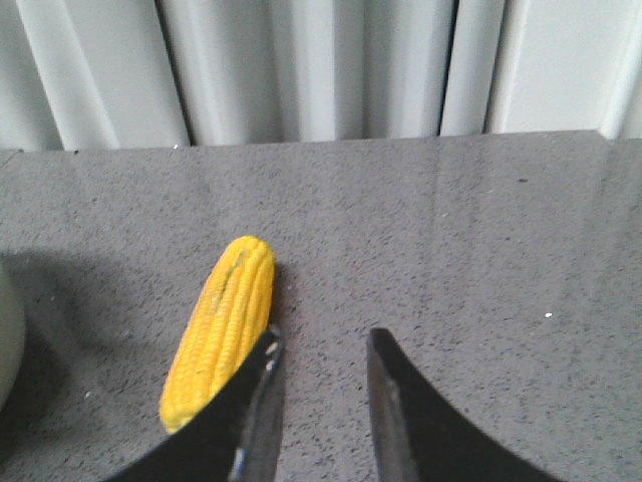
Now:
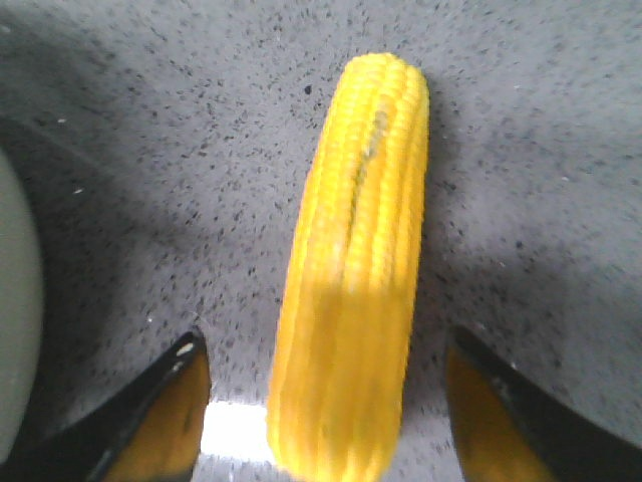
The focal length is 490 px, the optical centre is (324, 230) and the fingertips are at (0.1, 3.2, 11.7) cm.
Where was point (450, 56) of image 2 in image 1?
[291, 255]
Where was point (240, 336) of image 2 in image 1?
[150, 399]
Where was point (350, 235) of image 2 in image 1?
[222, 294]
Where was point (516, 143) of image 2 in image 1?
[328, 287]
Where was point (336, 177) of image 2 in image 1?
[217, 276]
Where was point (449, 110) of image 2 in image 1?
[291, 277]
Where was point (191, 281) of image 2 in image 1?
[120, 371]
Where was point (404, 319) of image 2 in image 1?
[252, 331]
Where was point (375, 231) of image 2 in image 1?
[236, 293]
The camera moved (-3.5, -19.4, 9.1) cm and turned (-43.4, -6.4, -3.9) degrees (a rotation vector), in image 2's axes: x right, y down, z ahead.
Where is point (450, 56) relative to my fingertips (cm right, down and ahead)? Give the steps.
In image 1: (291, 255)
Lens distortion: small
Without the rotation = (291, 255) rotated by (43.4, 6.4, 3.9) degrees = (361, -189)
Parallax in y = -189 - 56 = -245 px
Pixels from centre = -189 - 230 = -419 px
Depth = (focal length * move down - pixels from centre * move ahead) / parallax = (490 * (-19.4) - (-419) * 9.1) / (-245) = (-9506 - (-3812.9)) / (-245) = -5693.1 / (-245) = 23.2 cm
Right of the camera = (x - centre x) * depth / focal length = (450 - 324) * 23.2 / 490 = 6.0 cm
Down from the camera = (y - centre y) * depth / focal length = (56 - 230) * 23.2 / 490 = -8.2 cm
Offset = (right, down, depth) - fingertips = (6.0, -8.2, 23.2) - (0.1, 3.2, 11.7) = (5.9, -11.4, 11.5) cm
Would the fingertips close on that exact spot? no
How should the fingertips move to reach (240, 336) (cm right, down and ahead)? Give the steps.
In image 1: (150, 399)
Lens distortion: small
Without the rotation = (150, 399) rotated by (43.4, 6.4, 3.9) degrees = (208, -2)
Parallax in y = -2 - 336 = -338 px
Pixels from centre = -2 - 230 = -232 px
Depth = (focal length * move down - pixels from centre * move ahead) / parallax = (490 * (-19.4) - (-232) * 9.1) / (-338) = (-9506 - (-2111.2)) / (-338) = -7394.8 / (-338) = 21.9 cm
Right of the camera = (x - centre x) * depth / focal length = (240 - 324) * 21.9 / 490 = -3.8 cm
Down from the camera = (y - centre y) * depth / focal length = (336 - 230) * 21.9 / 490 = 4.7 cm
Offset = (right, down, depth) - fingertips = (-3.8, 4.7, 21.9) - (0.1, 3.2, 11.7) = (-3.9, 1.5, 10.2) cm
Would the fingertips close on that exact spot? no
